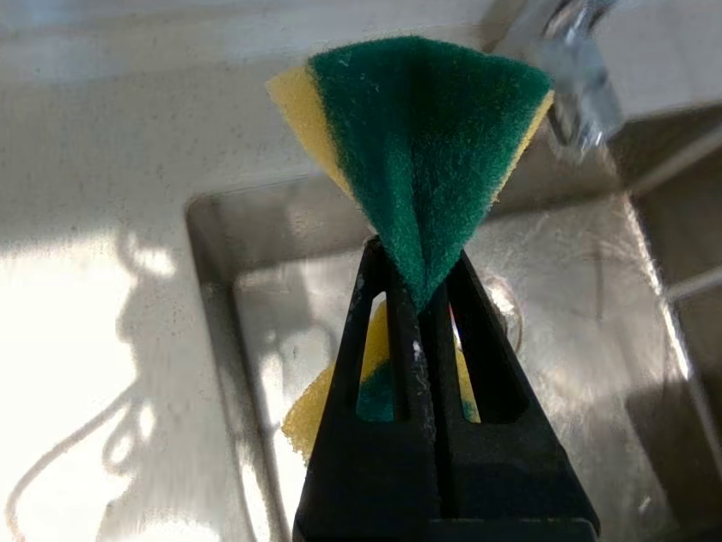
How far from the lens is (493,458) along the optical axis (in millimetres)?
78

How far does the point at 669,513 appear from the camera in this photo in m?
0.572

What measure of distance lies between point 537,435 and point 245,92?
1.176 feet

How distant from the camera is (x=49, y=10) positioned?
0.317 meters

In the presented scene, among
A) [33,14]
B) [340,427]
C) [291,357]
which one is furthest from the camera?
[291,357]

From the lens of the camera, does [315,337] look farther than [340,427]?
Yes

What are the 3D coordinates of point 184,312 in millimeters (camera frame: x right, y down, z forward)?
(-108, 26, 342)

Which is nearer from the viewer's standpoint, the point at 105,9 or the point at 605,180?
the point at 105,9

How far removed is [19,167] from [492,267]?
0.455 metres

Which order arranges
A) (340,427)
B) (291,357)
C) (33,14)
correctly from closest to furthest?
(340,427)
(33,14)
(291,357)

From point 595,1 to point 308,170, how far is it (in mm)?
201

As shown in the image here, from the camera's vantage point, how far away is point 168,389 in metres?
0.331

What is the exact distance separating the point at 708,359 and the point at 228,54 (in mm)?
556

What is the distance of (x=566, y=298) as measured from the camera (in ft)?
2.040

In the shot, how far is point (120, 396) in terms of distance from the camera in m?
0.327

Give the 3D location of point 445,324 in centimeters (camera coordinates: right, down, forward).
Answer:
(1.5, 0.9, 9.7)

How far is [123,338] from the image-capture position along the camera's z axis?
0.333 meters

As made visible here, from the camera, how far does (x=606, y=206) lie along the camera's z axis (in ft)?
2.133

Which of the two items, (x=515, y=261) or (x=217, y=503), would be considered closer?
(x=217, y=503)

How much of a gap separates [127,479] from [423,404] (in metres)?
0.294

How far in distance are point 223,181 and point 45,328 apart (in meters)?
0.139

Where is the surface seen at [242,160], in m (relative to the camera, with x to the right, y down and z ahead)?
(-0.080, -0.074, 0.376)

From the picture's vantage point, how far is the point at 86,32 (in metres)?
0.335
